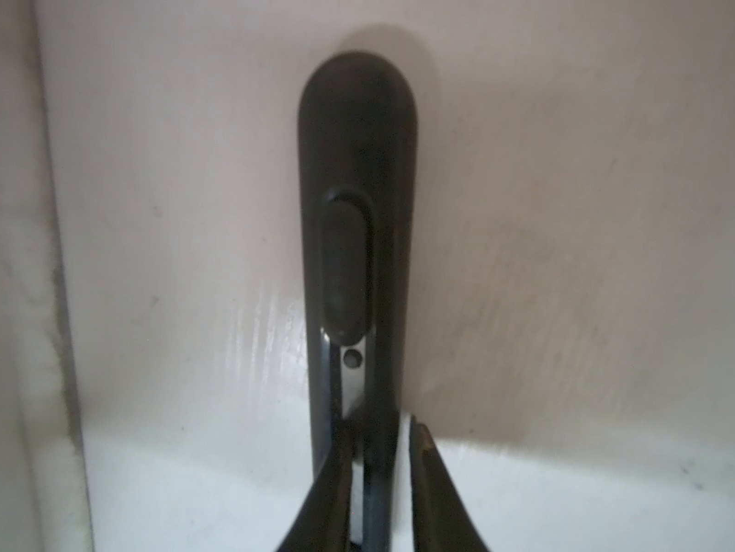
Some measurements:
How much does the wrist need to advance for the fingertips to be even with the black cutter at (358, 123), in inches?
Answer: 0.4 inches
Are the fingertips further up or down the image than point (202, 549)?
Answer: up
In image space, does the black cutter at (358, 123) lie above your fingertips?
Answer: yes
